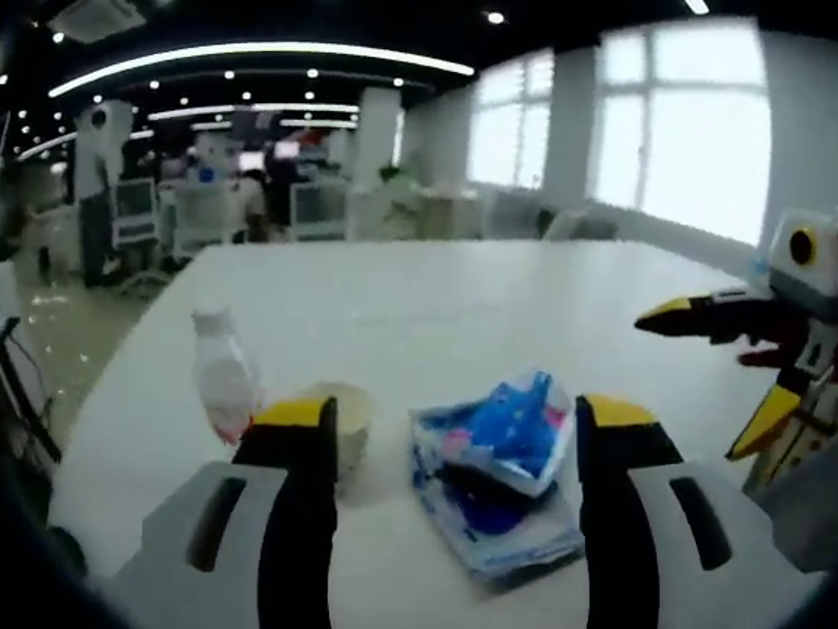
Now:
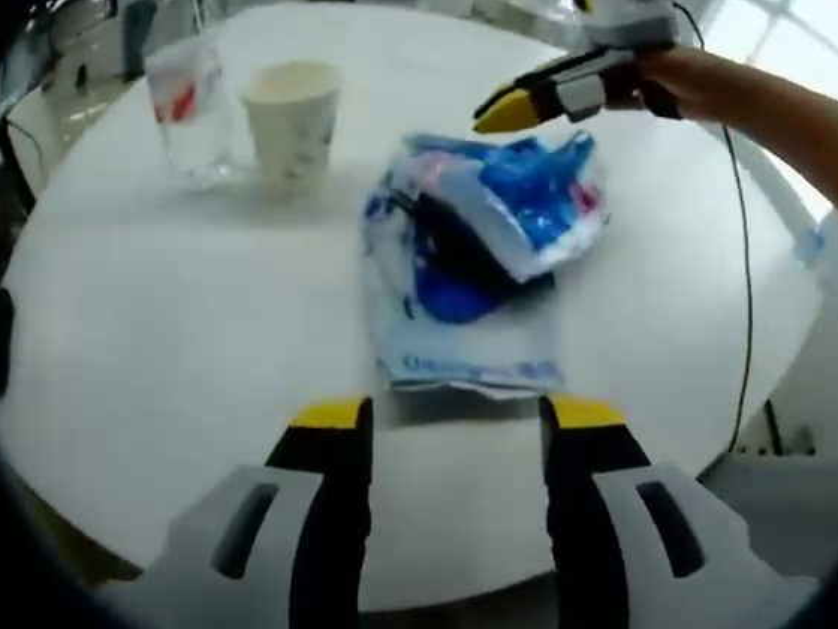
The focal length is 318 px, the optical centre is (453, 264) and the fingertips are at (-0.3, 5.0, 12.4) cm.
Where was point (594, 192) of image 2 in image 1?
[560, 408]
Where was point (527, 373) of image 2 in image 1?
[562, 540]
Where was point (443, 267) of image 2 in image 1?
[482, 504]
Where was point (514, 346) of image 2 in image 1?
[547, 530]
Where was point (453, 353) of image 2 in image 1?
[512, 549]
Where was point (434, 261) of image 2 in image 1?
[476, 504]
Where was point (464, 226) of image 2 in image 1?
[487, 478]
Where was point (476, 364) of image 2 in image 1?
[529, 549]
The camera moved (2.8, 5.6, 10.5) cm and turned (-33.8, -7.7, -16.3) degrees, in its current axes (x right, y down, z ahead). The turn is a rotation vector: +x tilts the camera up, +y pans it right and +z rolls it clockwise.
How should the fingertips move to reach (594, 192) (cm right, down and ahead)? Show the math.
In image 1: (560, 408)
Lens distortion: too large to triangulate
Depth ≈ 24.5 cm
Right of the camera ≈ 11.9 cm
Down from the camera ≈ -6.1 cm
Offset = (right, down, depth) - fingertips = (11.9, -6.1, 24.5) - (-0.3, 5.0, 12.4) = (12.2, -11.1, 12.1) cm
Would the fingertips close on that exact spot? no
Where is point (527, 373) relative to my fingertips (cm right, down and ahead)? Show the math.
In image 1: (562, 540)
Lens distortion: too large to triangulate
Depth ≈ 15.9 cm
Right of the camera ≈ 3.9 cm
Down from the camera ≈ 5.8 cm
Offset = (right, down, depth) - fingertips = (3.9, 5.8, 15.9) - (-0.3, 5.0, 12.4) = (4.2, 0.8, 3.5) cm
Would the fingertips close on that exact spot? no
